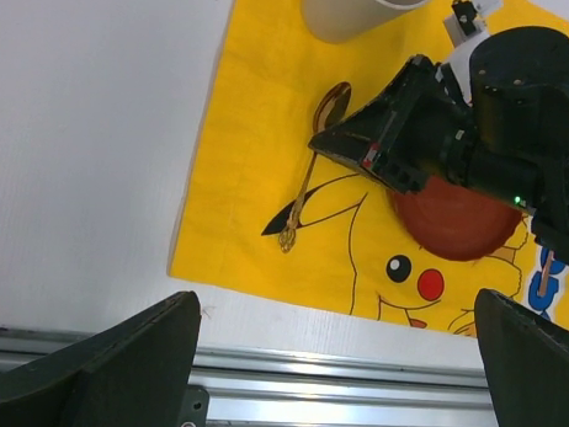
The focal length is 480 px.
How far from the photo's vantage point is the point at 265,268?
1.475 ft

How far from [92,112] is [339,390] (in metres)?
0.341

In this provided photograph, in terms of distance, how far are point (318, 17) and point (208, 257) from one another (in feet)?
0.760

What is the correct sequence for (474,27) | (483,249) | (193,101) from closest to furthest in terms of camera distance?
(474,27) → (193,101) → (483,249)

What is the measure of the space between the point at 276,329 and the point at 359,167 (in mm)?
173

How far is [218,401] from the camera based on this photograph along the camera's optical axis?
440 millimetres

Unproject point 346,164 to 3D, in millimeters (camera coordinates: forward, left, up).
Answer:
(424, -55, 43)

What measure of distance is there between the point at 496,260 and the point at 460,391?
15.6cm

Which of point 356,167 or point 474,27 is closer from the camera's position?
point 474,27

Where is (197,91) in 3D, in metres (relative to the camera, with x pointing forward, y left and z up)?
(0.432, 0.074, 0.105)

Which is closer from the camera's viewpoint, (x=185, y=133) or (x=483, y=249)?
(x=185, y=133)

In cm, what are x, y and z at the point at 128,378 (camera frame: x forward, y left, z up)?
(10.2, 3.2, -3.4)

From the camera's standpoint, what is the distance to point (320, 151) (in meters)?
0.441

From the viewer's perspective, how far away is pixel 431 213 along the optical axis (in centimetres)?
49.6

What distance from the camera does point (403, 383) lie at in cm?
49.7

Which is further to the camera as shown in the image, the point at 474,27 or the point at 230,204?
the point at 230,204

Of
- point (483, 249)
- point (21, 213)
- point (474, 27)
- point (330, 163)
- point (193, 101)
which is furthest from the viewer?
point (483, 249)

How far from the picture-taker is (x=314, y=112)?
1.511 feet

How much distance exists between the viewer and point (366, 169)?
0.378 meters

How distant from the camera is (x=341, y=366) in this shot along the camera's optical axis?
47.6 cm

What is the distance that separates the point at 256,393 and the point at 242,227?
15.8 centimetres

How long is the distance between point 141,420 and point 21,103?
359mm

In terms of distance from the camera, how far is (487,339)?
0.426ft
